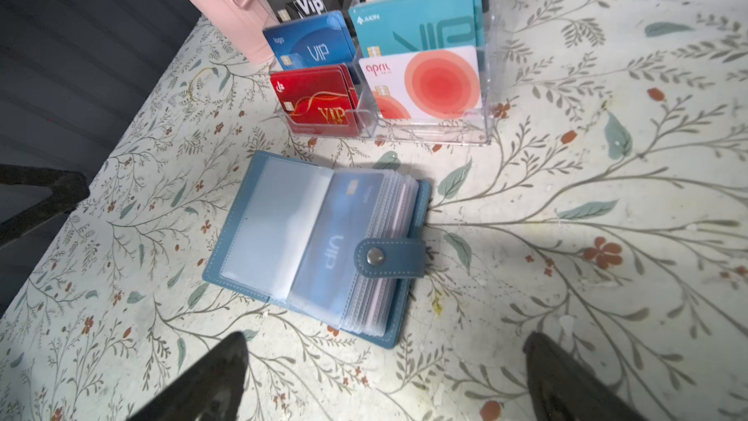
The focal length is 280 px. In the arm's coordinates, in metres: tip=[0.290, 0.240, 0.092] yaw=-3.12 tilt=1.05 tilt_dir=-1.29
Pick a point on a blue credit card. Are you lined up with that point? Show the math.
Blue credit card: pixel (333, 242)
Going straight down, the gripper lands at: (444, 354)
Offset right in the image: about -0.061 m
Offset up in the image: about 0.061 m
Image right, in the arm's axes = (cos(yaw), sin(yaw)) = (cos(-3.12), sin(-3.12)) = (-1.000, -0.022)
Image up, in the arm's axes = (-sin(yaw), cos(yaw)) = (0.022, -1.000)
Move = offset right * image right + offset up * image up = -0.061 * (-1.000, -0.022) + 0.061 * (0.022, -1.000) = (0.062, -0.060) m
Goal = tip + move = (0.290, 0.240) + (0.062, -0.060) = (0.352, 0.180) m
Length of the move = sqrt(0.062^2 + (-0.060)^2) = 0.086 m
Lined up (within 0.02 m)? 0.086 >= 0.02, so no
